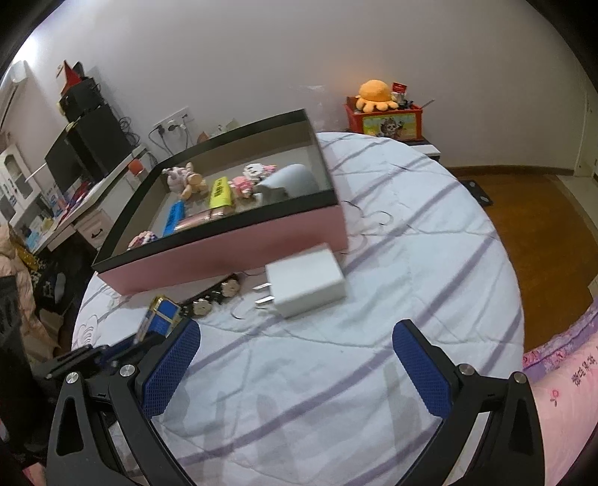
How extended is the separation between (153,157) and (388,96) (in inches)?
51.73

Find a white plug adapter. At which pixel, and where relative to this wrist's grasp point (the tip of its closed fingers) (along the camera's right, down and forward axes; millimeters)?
(304, 283), offset (5, -18, 25)

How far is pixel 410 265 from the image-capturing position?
160 mm

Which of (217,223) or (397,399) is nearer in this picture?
(397,399)

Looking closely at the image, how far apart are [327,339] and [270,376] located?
4.6 centimetres

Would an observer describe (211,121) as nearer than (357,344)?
No

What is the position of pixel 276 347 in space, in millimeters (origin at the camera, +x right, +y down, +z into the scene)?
(-12, 63, 150)

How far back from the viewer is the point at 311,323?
15.5 centimetres

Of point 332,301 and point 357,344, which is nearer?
point 357,344

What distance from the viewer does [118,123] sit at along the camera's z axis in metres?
0.84

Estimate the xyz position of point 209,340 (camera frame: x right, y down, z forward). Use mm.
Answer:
(-68, 67, 167)

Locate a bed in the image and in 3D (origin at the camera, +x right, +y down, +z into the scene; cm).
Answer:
[392,239], at (8.2, -1.4, 18.1)

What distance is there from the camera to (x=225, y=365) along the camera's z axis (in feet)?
0.49

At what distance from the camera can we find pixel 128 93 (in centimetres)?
78.7

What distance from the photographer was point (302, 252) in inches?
6.79

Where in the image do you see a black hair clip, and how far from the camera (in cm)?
(209, 299), 18.9 cm

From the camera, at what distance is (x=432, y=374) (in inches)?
2.66

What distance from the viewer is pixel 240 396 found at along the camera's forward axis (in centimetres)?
13.2

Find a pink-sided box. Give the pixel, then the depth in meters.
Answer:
[239,250], 0.180 meters

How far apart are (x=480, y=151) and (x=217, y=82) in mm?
1650

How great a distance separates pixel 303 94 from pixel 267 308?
1114 mm
